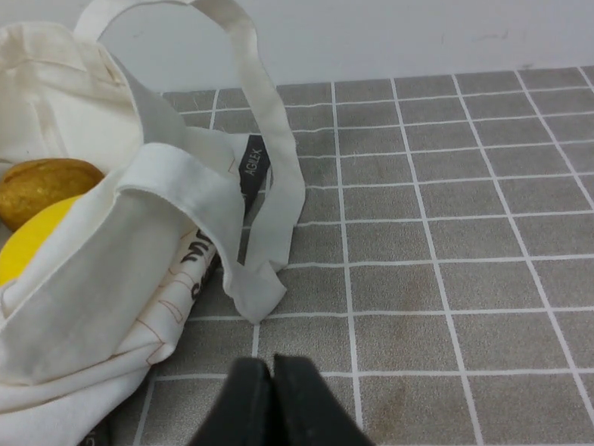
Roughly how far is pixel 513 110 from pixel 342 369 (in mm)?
292

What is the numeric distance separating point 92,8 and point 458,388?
0.889 ft

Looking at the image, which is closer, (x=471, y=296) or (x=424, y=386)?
(x=424, y=386)

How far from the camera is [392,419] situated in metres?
0.303

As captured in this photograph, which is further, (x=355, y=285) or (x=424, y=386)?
(x=355, y=285)

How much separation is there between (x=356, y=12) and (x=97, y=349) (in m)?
0.367

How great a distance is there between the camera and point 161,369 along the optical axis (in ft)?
1.093

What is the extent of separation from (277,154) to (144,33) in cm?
19.2

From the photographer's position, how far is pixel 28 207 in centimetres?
40.3

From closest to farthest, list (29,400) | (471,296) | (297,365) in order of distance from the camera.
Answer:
1. (297,365)
2. (29,400)
3. (471,296)

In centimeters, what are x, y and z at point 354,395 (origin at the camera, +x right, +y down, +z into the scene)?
(2.6, 7.9, 31.4)

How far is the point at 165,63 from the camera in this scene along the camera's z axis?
58.1 cm

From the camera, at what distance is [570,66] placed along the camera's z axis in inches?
23.03

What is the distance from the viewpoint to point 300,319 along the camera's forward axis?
1.171 ft

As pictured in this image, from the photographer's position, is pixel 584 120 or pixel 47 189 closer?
pixel 47 189

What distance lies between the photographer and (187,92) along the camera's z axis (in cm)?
59.6

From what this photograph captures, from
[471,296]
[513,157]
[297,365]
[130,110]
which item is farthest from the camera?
[513,157]

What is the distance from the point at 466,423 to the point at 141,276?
0.155 meters

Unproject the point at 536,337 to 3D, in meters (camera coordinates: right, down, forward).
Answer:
(0.115, 0.055, 0.339)

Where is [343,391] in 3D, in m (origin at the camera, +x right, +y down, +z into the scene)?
(0.021, 0.077, 0.317)

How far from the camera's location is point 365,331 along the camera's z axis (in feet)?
1.140

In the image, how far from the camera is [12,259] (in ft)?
1.039

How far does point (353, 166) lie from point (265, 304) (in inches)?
6.44
